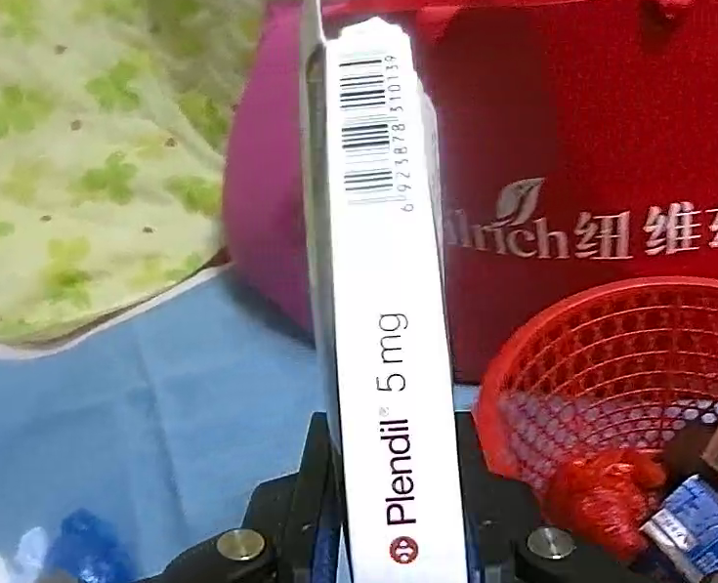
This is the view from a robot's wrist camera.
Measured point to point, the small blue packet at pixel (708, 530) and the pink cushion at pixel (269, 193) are 50.0 cm apart.
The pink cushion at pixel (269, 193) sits 60.8 cm from the camera.
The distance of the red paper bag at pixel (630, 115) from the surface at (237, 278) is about 63.1 cm.
